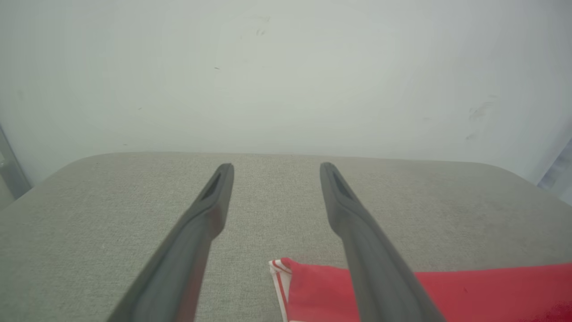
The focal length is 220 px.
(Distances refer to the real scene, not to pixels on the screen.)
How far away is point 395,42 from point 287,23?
297mm

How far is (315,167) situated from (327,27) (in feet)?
1.172

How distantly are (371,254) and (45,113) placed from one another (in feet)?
2.847

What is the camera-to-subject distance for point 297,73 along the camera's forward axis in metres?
0.594

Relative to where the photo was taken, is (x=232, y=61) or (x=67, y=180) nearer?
(x=67, y=180)

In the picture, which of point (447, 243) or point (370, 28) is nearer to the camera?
point (447, 243)

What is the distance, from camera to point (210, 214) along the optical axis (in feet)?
0.252

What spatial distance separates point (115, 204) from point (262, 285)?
0.253m

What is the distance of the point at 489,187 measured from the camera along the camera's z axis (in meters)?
0.456

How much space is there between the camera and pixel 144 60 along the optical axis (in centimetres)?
54.0

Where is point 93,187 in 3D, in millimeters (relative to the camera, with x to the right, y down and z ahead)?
(-317, 59, 352)

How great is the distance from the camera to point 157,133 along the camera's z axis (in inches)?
24.80

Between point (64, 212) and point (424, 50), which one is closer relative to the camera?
point (64, 212)

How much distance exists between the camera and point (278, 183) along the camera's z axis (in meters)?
0.401

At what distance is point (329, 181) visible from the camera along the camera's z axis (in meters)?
0.090

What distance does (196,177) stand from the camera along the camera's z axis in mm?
396

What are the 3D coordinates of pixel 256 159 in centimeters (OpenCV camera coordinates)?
(-6.3, 1.5, 48.1)
